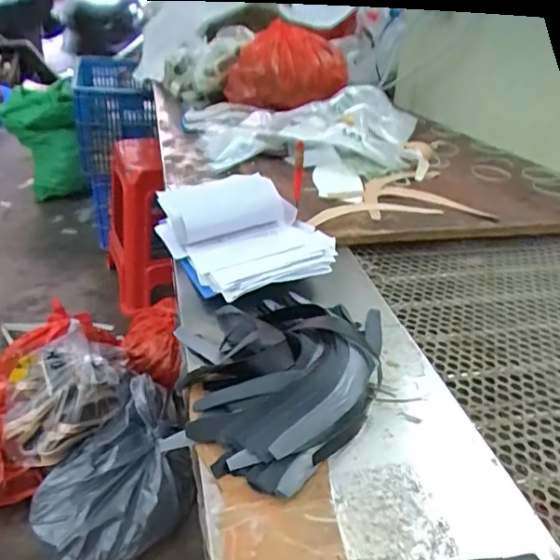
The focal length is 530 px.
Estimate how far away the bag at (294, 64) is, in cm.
113.6
